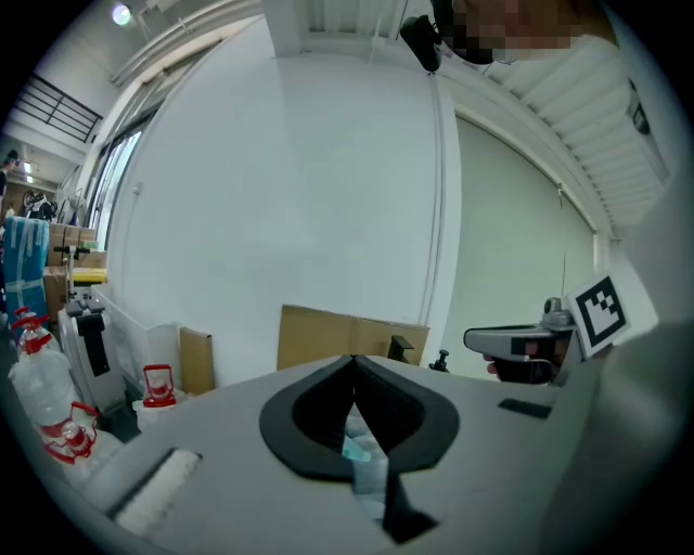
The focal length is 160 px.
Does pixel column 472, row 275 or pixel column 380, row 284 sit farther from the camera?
pixel column 472, row 275

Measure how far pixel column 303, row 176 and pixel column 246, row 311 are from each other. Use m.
0.618

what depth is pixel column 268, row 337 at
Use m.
0.621

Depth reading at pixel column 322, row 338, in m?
0.615

